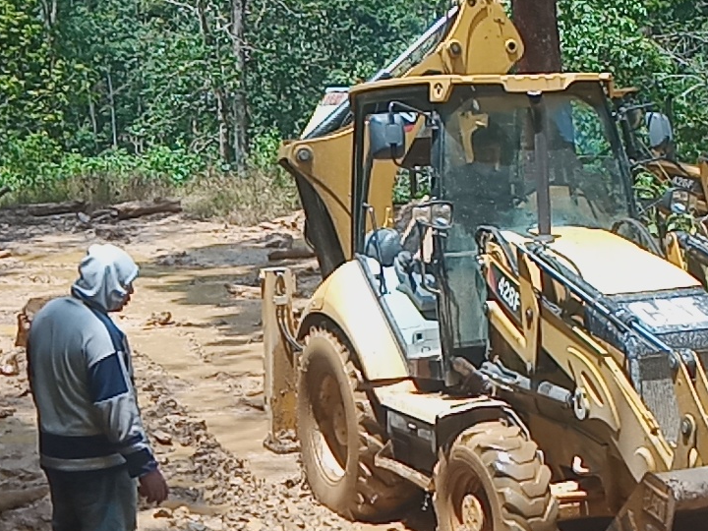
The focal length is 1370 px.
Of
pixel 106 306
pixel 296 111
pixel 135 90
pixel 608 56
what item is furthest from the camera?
pixel 135 90

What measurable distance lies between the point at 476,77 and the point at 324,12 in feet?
78.1

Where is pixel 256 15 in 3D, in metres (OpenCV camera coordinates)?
(-2.13, -5.53, 30.64)

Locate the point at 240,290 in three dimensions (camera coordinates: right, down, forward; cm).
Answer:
(-124, 28, 1541)

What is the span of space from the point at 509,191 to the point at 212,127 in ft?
83.2

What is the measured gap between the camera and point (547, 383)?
634cm

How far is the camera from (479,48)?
8.18 metres

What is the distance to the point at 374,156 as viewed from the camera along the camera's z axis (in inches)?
269

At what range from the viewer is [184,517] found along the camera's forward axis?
7.58 metres

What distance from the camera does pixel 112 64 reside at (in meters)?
37.1

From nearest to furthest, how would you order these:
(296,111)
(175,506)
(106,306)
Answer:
(106,306) → (175,506) → (296,111)

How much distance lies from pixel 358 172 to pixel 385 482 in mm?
1844

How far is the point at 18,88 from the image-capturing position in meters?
29.6

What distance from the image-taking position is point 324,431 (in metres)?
7.96

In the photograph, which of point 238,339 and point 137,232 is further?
point 137,232

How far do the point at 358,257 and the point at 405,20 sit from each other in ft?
74.2

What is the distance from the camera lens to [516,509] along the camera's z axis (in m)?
5.74

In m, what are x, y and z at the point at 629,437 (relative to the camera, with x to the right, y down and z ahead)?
(1.16, 0.72, 5.69)

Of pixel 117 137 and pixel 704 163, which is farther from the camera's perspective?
pixel 117 137

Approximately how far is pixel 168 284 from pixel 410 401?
31.9 ft

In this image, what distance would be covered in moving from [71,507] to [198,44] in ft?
84.4

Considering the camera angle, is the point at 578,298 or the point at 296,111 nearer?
the point at 578,298

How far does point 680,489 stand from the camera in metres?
4.96
